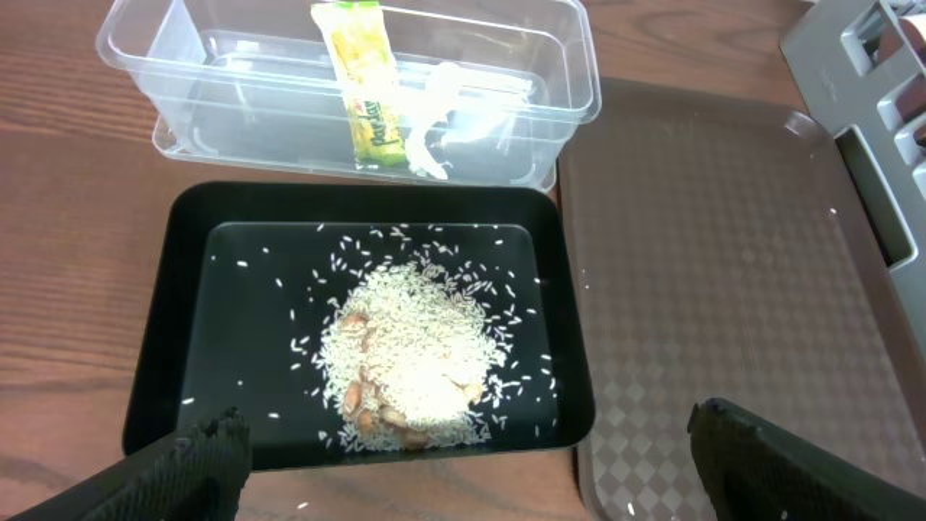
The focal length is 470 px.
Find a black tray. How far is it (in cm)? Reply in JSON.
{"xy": [220, 332], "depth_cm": 31.7}
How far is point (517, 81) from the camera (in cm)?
44.0
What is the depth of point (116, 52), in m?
0.276
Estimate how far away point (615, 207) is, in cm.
41.5
